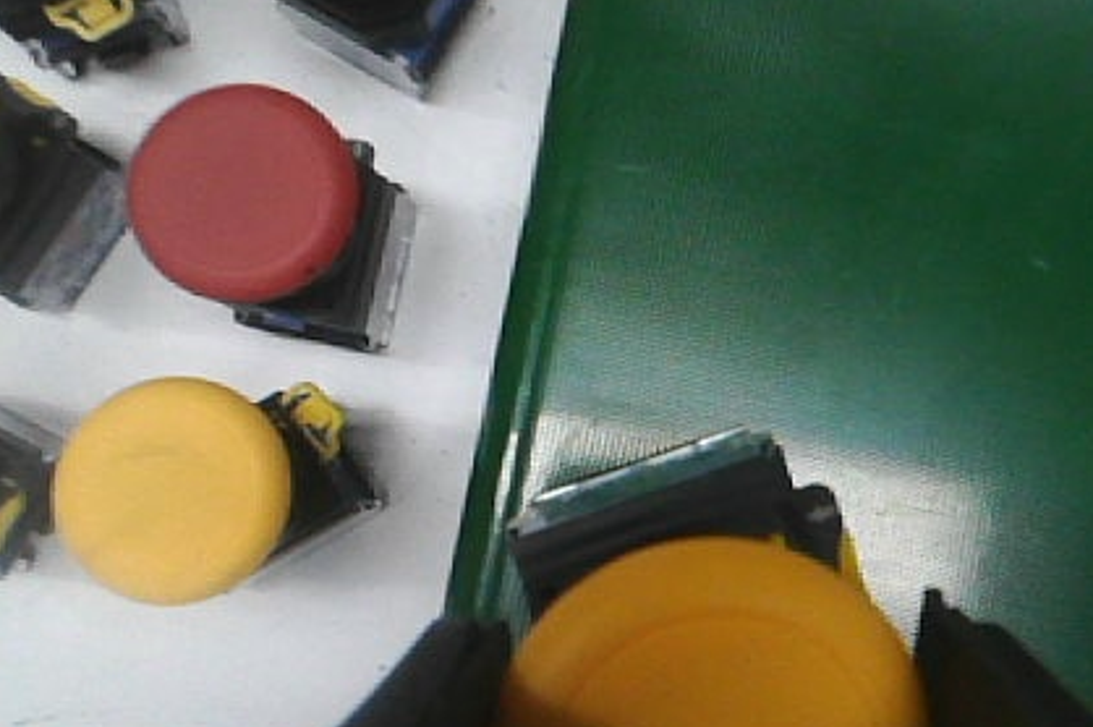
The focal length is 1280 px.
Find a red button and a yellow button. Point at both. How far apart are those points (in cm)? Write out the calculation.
Red button: pixel (241, 181), depth ≈ 22.0 cm
Yellow button: pixel (171, 495), depth ≈ 21.6 cm
Difference across the image ≈ 5.4 cm
Depth difference = 22.0 - 21.6 = 0.4 cm
Straight-line distance = sqrt(difference across the image^2 + depth difference^2) = sqrt(5.4^2 + 0.4^2) = 5.4 cm
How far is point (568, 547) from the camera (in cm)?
14.3
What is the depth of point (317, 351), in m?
0.293
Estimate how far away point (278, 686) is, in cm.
28.6
